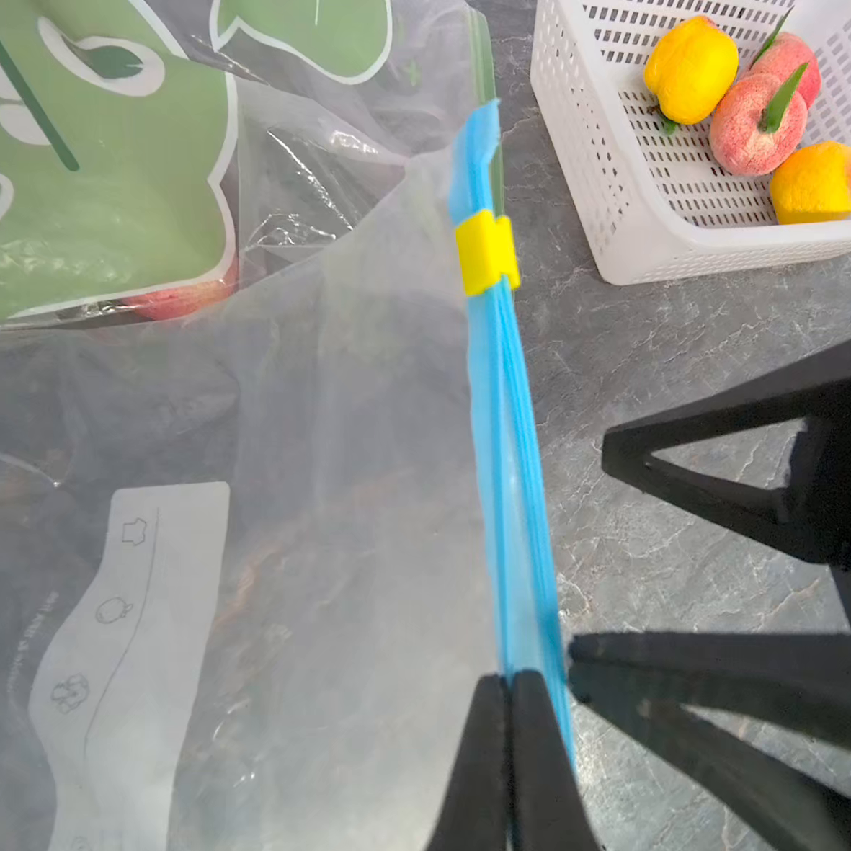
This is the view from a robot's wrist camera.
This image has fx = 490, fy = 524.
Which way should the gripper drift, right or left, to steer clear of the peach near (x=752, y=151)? Left
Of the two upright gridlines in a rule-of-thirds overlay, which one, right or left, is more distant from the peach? Left
